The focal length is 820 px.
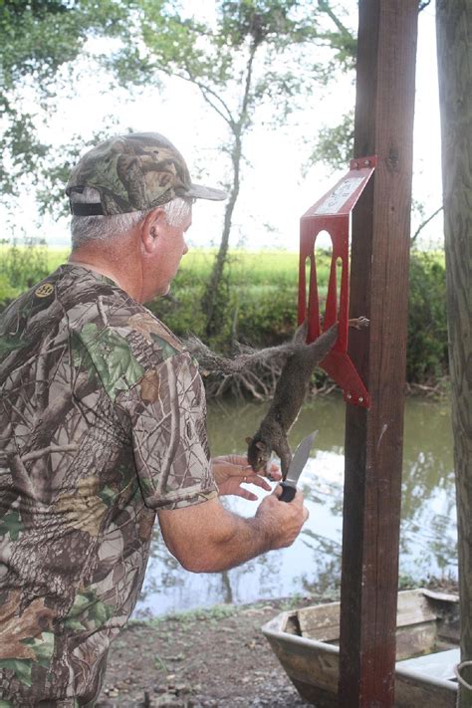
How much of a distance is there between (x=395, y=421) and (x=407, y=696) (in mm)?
1370

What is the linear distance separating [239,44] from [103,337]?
11.2 metres

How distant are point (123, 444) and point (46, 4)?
11.6 m

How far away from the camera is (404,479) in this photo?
366 inches

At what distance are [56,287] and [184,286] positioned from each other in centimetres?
1106

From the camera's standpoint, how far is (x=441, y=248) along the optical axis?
45.8ft

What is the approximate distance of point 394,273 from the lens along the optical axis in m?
2.59

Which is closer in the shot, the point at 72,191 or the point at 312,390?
the point at 72,191

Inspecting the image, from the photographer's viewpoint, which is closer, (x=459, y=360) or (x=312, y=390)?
(x=459, y=360)

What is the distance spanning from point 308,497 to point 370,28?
631 centimetres

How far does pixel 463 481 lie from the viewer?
230cm

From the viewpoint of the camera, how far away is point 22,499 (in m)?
1.69

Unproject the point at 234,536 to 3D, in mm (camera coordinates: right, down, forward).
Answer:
(-3, 389, 1757)

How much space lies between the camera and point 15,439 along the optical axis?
1.71 m

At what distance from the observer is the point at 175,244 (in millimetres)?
1913

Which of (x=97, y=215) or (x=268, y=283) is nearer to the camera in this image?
(x=97, y=215)

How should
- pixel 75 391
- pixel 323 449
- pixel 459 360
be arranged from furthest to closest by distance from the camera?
pixel 323 449, pixel 459 360, pixel 75 391

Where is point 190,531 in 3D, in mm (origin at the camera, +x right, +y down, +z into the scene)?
(-92, 362, 1677)

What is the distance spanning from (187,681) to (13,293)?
7416 mm

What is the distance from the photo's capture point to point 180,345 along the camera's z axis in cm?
173

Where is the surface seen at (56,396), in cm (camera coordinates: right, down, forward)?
(-37, 9, 169)

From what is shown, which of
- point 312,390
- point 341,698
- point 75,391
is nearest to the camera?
point 75,391

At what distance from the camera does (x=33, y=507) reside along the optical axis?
169cm
